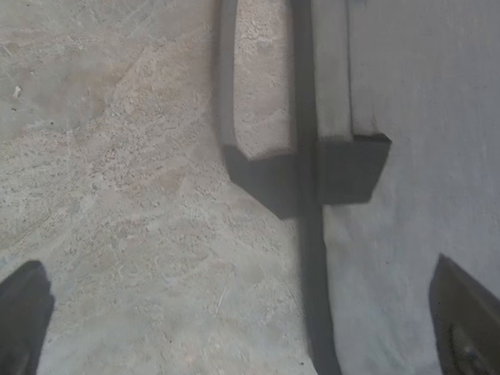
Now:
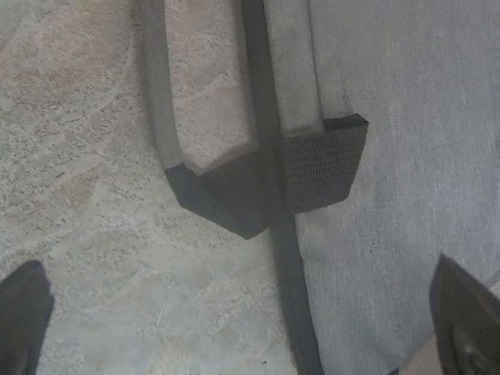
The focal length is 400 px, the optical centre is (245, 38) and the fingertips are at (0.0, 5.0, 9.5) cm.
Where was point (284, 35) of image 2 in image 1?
[326, 61]
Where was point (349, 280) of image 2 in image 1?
[365, 279]
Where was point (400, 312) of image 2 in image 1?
[411, 326]
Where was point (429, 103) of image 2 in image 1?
[449, 145]
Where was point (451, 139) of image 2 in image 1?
[470, 183]
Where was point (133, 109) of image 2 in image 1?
[213, 126]
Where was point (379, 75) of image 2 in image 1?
[405, 111]
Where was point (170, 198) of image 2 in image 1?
[235, 202]
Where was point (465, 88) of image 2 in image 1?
[485, 141]
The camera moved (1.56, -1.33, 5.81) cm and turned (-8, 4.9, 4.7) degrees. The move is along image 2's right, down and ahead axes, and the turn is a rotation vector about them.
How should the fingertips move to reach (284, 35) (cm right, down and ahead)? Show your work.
In image 1: (326, 61)
Lens distortion: small, but non-square pixels can throw off triangulation
Depth by eye ≈ 20.9 cm
Right of the camera = (x - centre x) * depth / focal length = (284 - 245) * 20.9 / 400 = 2.0 cm
Down from the camera = (y - centre y) * depth / focal length = (35 - 38) * 20.9 / 400 = -0.2 cm
From the fingertips = (right, down, depth) - fingertips = (2.0, -0.2, 20.9) - (0.0, 5.0, 9.5) = (2.0, -5.2, 11.4) cm
If I closed now, would that point be between the fingertips? no
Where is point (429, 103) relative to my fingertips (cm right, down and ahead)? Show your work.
In image 1: (449, 145)
Lens distortion: small, but non-square pixels can throw off triangulation
Depth by eye ≈ 26.6 cm
Right of the camera ≈ 12.2 cm
Down from the camera ≈ 4.0 cm
From the fingertips = (right, down, depth) - fingertips = (12.2, 4.0, 26.6) - (0.0, 5.0, 9.5) = (12.2, -1.0, 17.1) cm
If I closed now, would that point be between the fingertips? no
